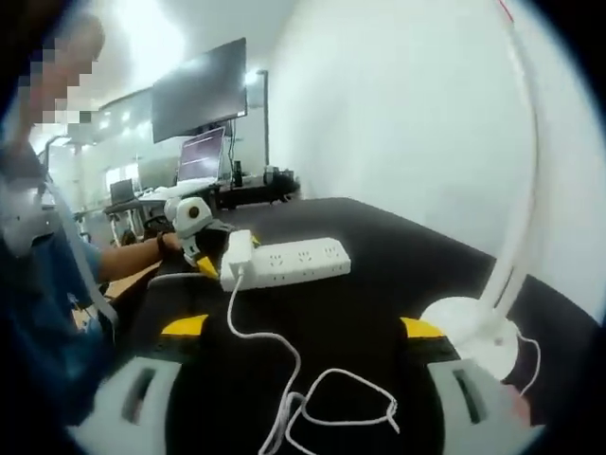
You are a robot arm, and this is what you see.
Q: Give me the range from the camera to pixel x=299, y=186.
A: Maybe 5.3 ft.
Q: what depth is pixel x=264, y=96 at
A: The camera is 8.0 ft from pixel x=264, y=96.
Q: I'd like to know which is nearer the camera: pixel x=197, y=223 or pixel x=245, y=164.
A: Closer: pixel x=197, y=223
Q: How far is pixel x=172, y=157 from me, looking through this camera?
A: 7.9 ft from the camera.
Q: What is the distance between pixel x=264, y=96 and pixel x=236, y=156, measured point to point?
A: Estimated: 3.3 ft.
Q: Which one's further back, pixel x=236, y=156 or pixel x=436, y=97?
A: Pixel x=236, y=156, it's more distant.
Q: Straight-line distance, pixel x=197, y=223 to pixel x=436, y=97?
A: Just about 2.2 ft.
